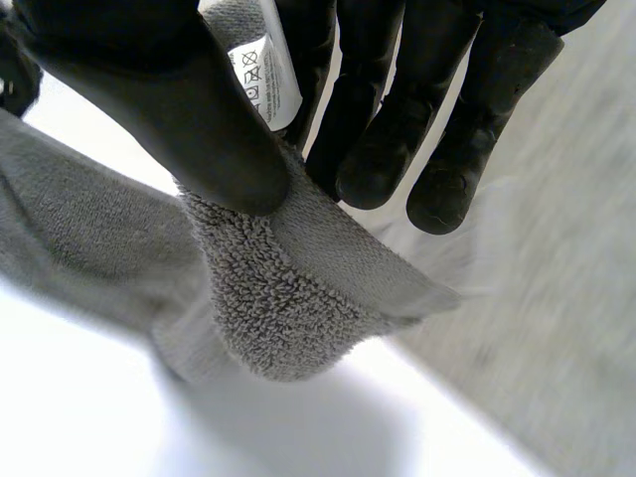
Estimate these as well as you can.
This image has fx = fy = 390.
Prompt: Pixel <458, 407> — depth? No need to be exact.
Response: About 0.55 m.

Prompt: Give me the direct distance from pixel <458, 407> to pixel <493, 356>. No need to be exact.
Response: About 0.09 m.

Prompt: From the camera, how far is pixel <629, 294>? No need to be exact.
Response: About 0.48 m.

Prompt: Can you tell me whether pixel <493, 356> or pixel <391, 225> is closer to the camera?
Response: Pixel <493, 356>.

